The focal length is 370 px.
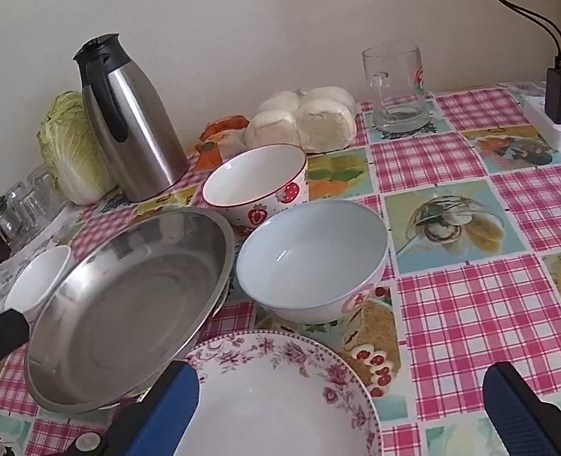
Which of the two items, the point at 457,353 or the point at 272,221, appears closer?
the point at 457,353

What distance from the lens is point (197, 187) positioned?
53.6cm

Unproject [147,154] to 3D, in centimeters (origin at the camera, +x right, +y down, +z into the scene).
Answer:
(-21.3, -11.9, 55.0)

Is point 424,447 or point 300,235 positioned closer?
point 424,447

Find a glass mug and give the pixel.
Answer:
(397, 91)

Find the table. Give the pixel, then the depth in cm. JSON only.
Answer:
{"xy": [490, 295], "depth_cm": 24.2}

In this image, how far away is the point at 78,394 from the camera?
9.98 inches

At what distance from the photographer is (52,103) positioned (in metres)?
0.550

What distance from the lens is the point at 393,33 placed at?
1.868 ft

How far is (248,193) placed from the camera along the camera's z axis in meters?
0.431

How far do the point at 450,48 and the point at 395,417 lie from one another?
0.630 m

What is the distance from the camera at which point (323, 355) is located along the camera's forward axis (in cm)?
22.2

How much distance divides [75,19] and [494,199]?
800 mm

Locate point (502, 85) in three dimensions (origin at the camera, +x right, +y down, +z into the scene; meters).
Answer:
(0.372, -0.261, 0.521)

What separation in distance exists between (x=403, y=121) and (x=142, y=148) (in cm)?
39.2

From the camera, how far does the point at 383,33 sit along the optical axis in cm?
57.3

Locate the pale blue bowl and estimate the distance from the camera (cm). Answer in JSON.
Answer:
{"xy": [313, 259], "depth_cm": 29.8}

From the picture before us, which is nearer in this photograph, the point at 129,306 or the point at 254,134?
the point at 129,306

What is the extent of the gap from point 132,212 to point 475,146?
1.655 feet

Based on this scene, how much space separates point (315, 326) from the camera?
278mm
